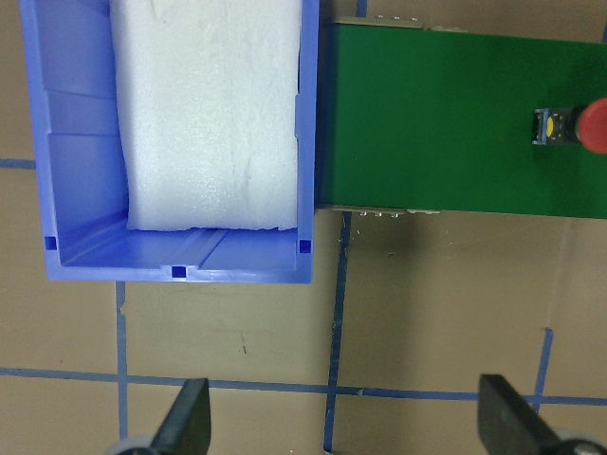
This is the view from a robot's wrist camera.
Prompt: Give me the fingertip distance to the blue bin near (89,244). Answer in cm. Tell me briefly.
Response: Right now, the blue bin near (89,244) is 28.8 cm from the gripper tips.

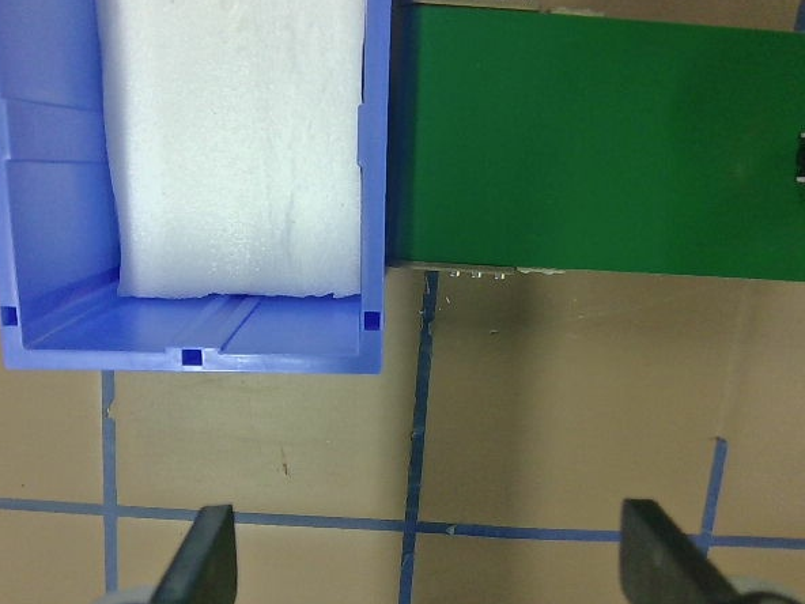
Prompt: Give me the fingertip distance to the blue bin near (65,321). Answer in cm. Tell me briefly.
Response: Right now, the blue bin near (65,321) is 29.0 cm from the gripper tips.

